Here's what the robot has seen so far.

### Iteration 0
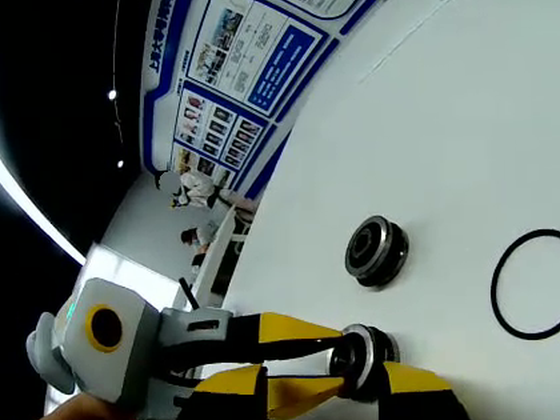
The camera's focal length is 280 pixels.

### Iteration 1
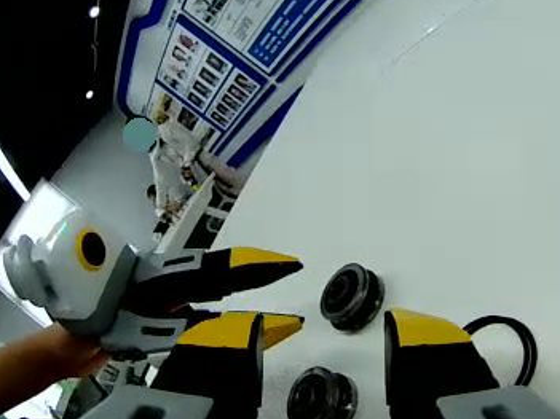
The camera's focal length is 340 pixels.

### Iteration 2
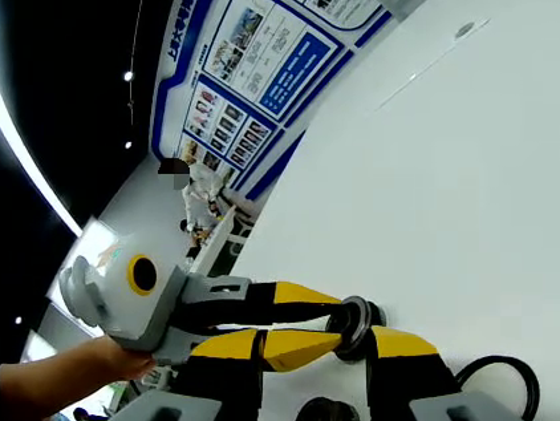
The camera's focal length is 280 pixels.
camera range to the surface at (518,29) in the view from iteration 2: 16 cm
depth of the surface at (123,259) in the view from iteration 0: 385 cm
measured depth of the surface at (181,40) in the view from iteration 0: 230 cm
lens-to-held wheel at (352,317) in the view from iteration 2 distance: 16 cm
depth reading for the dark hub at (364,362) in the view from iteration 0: 12 cm
